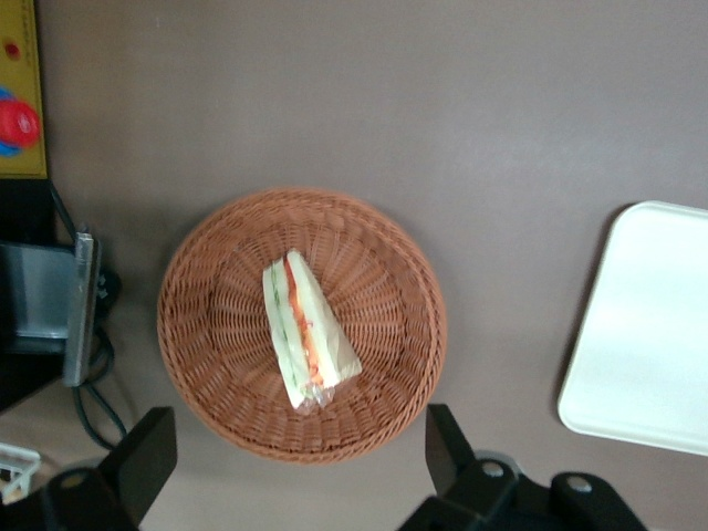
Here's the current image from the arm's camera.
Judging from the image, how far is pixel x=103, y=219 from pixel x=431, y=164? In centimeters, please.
I get 36.4 centimeters.
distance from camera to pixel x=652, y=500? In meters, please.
0.515 meters from the camera.
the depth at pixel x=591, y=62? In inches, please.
I'd say 16.4 inches.
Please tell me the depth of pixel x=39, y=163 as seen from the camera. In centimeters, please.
Roughly 44.0 centimeters from the viewpoint.
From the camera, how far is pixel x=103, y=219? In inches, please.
It's about 18.6 inches away.
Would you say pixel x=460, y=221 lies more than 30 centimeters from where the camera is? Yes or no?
yes
